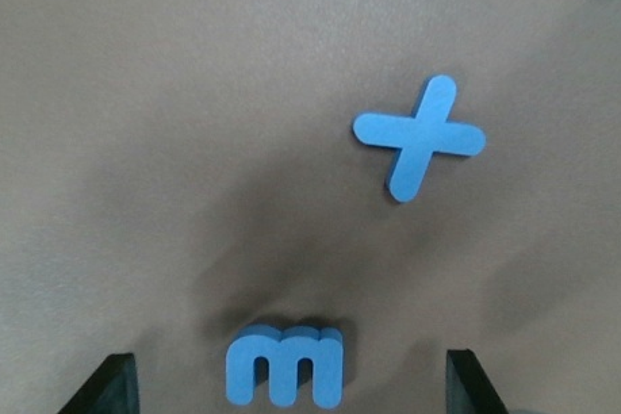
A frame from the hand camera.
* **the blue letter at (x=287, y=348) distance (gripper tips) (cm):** 0.5
